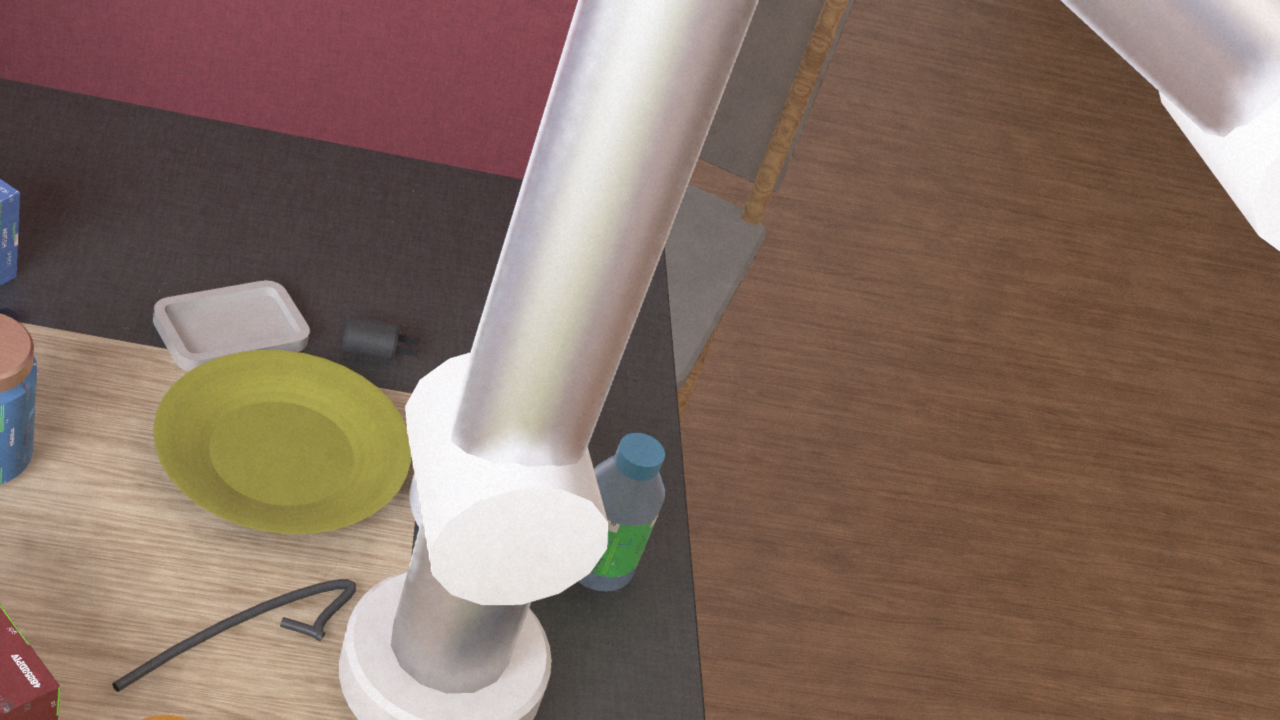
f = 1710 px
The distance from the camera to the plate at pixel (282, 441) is 115.8 cm.
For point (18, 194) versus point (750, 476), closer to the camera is point (18, 194).
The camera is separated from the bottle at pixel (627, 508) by 109.2 cm.
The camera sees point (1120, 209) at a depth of 356.9 cm.
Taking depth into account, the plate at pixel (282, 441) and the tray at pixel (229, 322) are 12.2 cm apart.
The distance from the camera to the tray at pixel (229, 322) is 123.0 cm.
